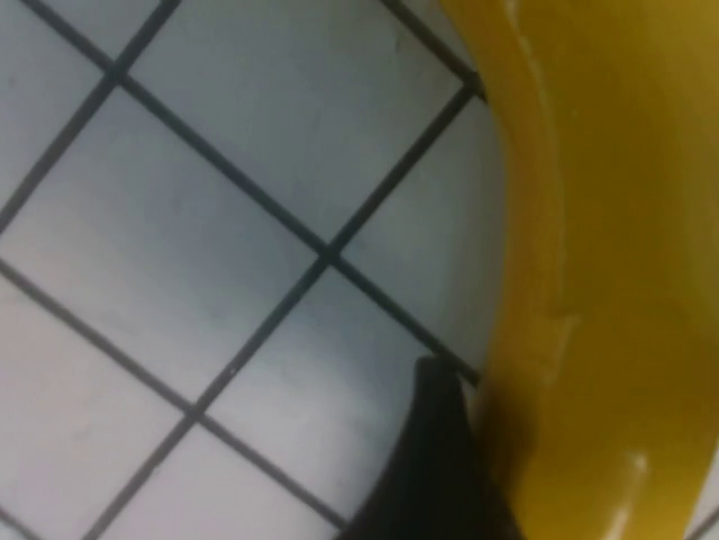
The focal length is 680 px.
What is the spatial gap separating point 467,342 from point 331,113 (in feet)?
0.172

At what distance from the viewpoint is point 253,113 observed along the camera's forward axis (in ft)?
0.413

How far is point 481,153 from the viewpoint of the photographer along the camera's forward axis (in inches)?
5.15

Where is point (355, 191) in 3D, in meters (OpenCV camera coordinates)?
(0.000, -0.018, 0.130)

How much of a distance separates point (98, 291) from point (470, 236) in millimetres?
72

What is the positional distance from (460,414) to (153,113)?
79mm

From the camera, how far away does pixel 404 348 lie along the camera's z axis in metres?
0.136

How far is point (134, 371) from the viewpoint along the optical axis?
13.2 centimetres

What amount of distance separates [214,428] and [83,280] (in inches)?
1.49

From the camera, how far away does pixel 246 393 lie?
13.5 cm

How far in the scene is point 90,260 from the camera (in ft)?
0.420

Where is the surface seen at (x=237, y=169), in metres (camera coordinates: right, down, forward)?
(-0.022, -0.022, 0.127)

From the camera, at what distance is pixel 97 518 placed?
13.7 centimetres

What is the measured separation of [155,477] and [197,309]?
0.035 metres

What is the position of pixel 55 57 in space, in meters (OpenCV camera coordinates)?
(-0.053, -0.040, 0.121)

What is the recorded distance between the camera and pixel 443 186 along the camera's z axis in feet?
0.430

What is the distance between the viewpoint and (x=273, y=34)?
0.124 m

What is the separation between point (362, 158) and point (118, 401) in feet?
0.219
